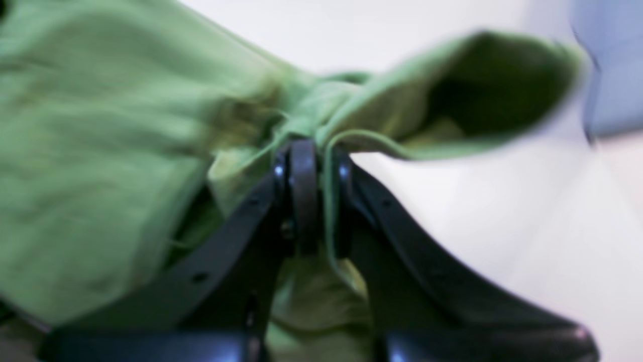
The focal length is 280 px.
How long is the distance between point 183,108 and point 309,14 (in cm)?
13.1

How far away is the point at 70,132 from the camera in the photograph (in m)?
0.14

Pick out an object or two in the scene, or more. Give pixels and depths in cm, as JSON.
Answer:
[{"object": "T-shirt", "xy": [100, 166], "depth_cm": 14.5}]

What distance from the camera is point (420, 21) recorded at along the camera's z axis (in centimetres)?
25.4

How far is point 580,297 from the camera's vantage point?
0.29 m

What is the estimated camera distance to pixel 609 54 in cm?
32.8

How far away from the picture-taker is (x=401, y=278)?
0.208ft

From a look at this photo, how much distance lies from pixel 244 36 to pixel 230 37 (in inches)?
0.71

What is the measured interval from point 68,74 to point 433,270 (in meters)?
0.20

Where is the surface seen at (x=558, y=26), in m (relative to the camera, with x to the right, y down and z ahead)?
(0.279, -0.182, 0.320)

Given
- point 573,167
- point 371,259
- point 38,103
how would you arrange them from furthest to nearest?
point 573,167 → point 38,103 → point 371,259

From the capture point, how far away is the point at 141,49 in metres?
0.16

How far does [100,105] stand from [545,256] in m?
0.39

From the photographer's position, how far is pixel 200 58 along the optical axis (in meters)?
0.17

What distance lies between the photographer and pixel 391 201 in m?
0.08

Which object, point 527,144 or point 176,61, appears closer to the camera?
point 176,61

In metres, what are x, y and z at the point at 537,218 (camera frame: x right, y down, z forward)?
(0.221, 0.038, 0.280)
